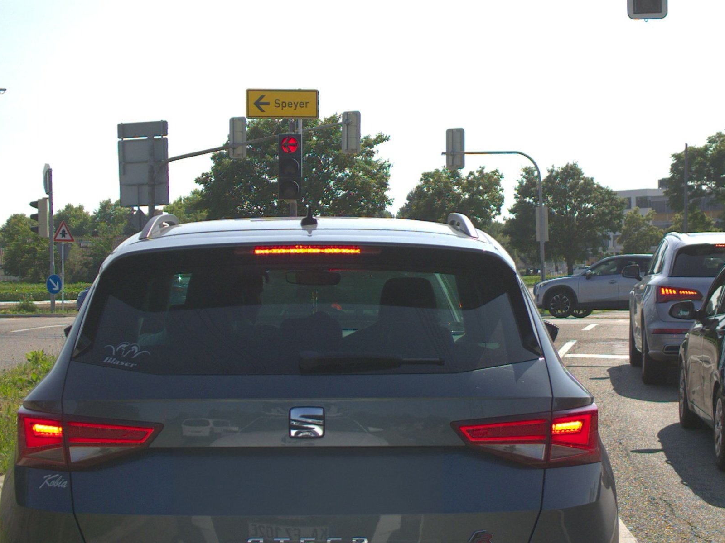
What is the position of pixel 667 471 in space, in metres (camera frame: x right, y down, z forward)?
(2.05, 1.34, 10.46)

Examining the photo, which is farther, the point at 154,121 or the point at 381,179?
the point at 381,179

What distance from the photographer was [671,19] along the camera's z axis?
81.7 ft

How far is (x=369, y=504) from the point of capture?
157 inches

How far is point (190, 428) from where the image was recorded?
398 centimetres

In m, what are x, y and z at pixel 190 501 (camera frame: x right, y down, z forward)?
(-0.44, 0.59, 3.99)

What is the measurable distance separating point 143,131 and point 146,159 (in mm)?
957

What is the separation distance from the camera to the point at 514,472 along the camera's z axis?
409 cm

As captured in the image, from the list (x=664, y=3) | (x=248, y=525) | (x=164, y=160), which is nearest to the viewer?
(x=248, y=525)

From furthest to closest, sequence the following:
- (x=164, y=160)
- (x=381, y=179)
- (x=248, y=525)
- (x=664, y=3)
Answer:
(x=381, y=179), (x=164, y=160), (x=664, y=3), (x=248, y=525)

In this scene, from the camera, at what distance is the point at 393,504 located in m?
3.99

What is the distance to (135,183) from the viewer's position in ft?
173

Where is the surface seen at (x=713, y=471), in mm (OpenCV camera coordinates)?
(2394, 1355, 10636)

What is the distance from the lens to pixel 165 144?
5191 cm

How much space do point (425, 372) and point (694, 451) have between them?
7.86m

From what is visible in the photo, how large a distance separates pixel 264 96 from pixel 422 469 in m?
22.7

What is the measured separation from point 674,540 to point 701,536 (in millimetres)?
191

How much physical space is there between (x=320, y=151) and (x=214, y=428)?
210ft

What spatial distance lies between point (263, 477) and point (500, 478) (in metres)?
0.61

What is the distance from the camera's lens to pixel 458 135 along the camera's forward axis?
2028 inches

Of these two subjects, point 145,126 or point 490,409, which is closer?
point 490,409

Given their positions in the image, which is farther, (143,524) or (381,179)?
(381,179)

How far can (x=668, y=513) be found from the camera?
8.88 metres
